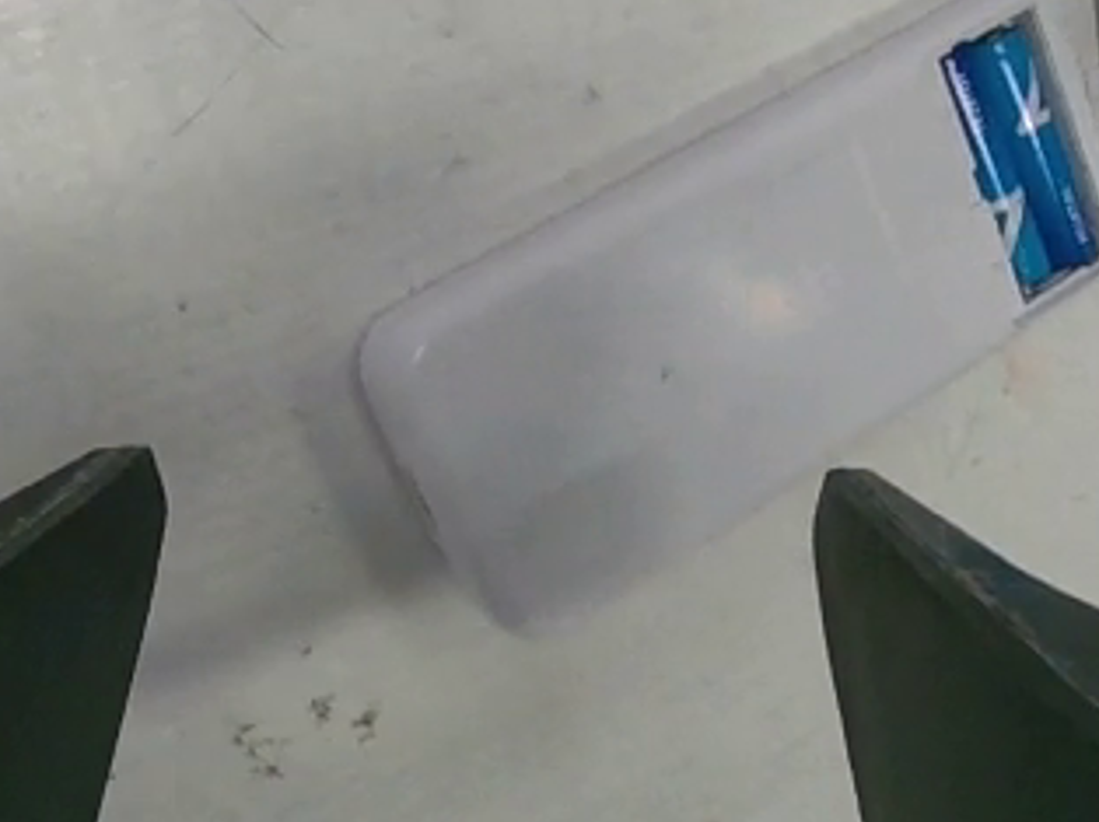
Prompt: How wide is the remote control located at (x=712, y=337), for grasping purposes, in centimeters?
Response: 5.4

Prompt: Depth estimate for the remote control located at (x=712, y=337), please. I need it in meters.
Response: 0.210

